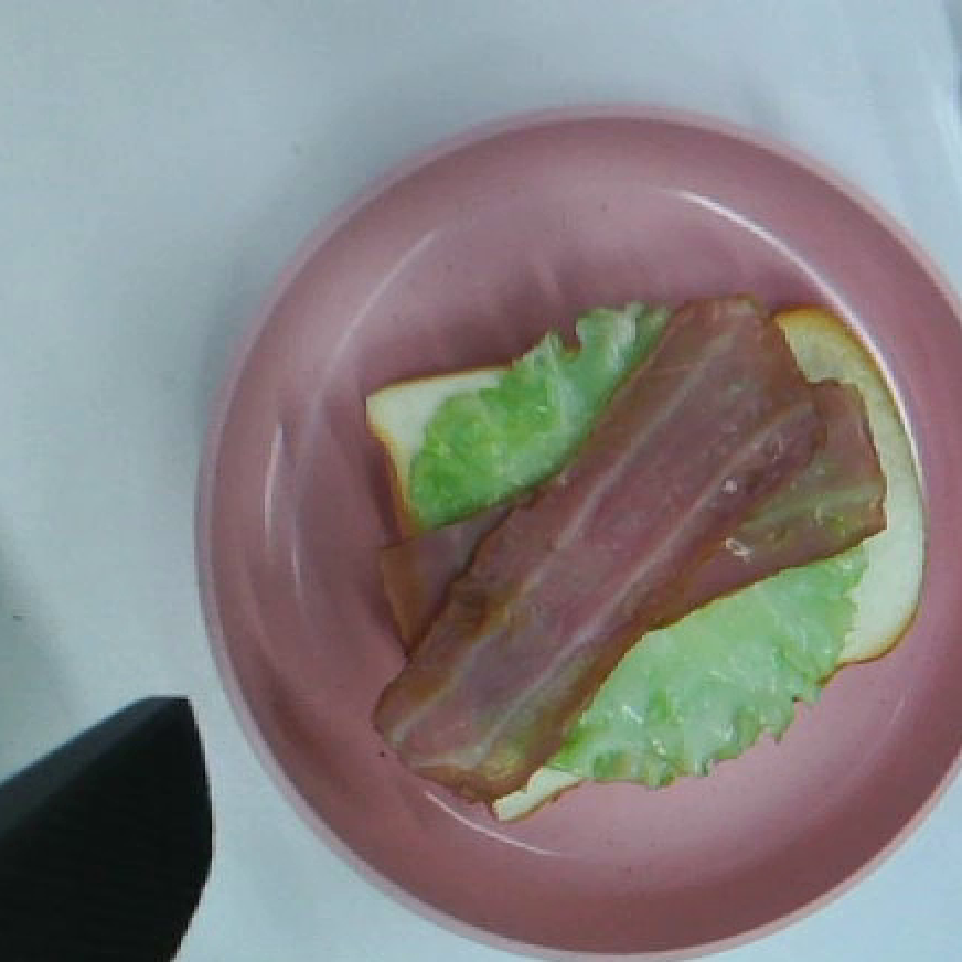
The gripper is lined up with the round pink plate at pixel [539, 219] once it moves 24 millimeters to the left and 36 millimeters up.
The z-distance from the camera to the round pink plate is 282 millimeters.
